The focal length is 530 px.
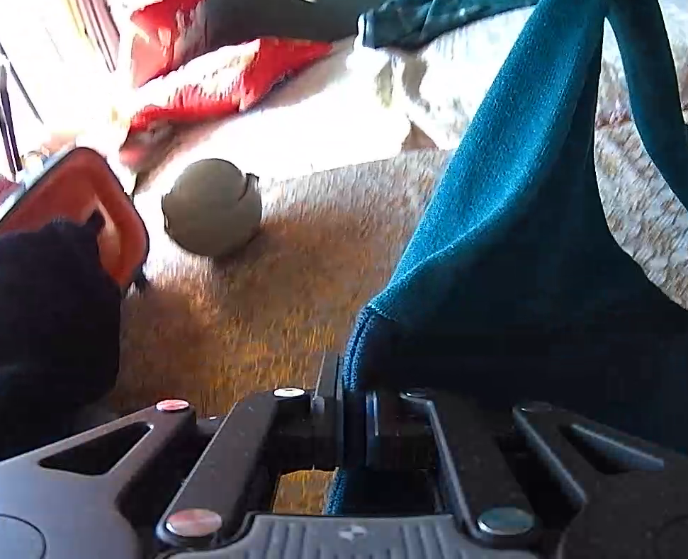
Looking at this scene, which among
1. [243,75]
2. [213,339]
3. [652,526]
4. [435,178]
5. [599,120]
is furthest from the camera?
[243,75]

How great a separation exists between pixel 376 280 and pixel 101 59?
124.0 centimetres

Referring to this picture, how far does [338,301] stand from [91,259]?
161mm

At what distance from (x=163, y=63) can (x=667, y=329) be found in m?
1.062

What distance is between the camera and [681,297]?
0.242 meters

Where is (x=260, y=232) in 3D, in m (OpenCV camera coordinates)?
(-0.075, -0.042, 0.472)

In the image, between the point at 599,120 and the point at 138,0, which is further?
the point at 138,0

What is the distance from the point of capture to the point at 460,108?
2.311 feet

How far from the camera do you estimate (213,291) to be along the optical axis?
1.394 feet

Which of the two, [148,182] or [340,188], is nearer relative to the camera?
[340,188]

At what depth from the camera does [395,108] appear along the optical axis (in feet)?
2.444

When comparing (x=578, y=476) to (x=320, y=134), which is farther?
(x=320, y=134)

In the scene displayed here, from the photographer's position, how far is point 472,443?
8.3cm

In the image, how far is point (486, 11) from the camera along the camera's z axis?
0.950 meters

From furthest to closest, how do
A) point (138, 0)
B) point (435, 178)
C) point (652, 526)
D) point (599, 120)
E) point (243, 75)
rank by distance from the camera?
point (138, 0)
point (243, 75)
point (599, 120)
point (435, 178)
point (652, 526)

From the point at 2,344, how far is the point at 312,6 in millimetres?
1176

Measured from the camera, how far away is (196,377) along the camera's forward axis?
1.145 feet

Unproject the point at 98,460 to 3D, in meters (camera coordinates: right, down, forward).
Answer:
(-0.042, 0.032, 0.080)

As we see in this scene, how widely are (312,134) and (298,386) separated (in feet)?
1.818

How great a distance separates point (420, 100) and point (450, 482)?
72.9cm

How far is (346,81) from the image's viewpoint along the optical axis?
86.1 cm

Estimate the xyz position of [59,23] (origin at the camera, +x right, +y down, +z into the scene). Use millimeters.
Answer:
(-761, -662, 1138)

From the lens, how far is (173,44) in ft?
3.308
